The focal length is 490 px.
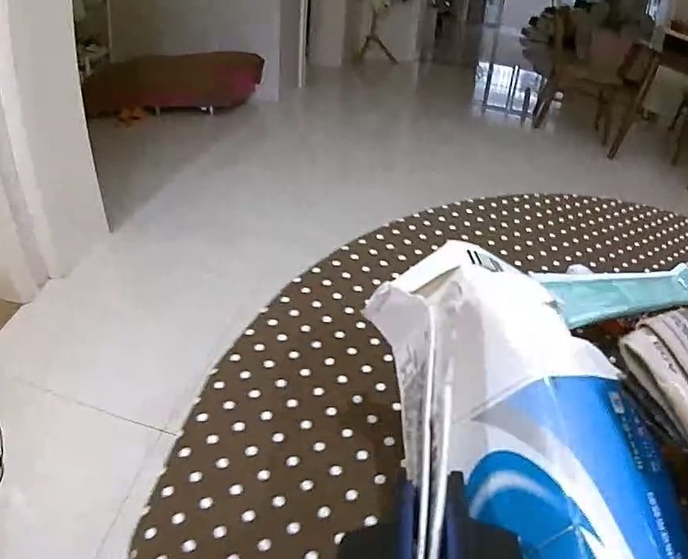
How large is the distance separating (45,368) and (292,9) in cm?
266.9

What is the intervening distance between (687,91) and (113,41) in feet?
14.242

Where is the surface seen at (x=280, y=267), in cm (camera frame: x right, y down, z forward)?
(-20.2, -4.2, 155.3)

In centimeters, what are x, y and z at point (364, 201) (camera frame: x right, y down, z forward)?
(7.6, -30.6, 192.0)

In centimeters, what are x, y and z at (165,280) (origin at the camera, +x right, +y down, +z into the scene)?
(-57.6, -1.3, 151.6)

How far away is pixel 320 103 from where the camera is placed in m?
3.057

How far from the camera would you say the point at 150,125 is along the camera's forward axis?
2867 mm

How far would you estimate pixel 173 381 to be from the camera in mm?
1168

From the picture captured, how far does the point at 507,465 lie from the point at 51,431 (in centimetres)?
125.2

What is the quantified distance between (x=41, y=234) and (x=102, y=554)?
110.0cm

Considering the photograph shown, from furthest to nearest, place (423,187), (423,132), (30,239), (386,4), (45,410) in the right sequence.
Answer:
(386,4), (423,132), (423,187), (30,239), (45,410)

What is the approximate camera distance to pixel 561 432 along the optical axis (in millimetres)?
104

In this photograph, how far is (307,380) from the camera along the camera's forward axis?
0.202 meters

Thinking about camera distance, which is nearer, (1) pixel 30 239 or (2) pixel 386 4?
(1) pixel 30 239

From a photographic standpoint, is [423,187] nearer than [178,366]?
No

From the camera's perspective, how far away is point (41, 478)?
3.043 ft

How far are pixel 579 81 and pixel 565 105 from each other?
26.58 inches

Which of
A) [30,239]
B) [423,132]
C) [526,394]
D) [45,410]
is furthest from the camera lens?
[423,132]

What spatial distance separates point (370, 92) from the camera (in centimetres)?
331.6

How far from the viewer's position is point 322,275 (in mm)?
264

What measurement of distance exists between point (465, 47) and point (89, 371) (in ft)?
14.763

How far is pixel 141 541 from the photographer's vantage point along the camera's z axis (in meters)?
0.142

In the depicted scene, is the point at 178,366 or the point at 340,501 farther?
the point at 178,366
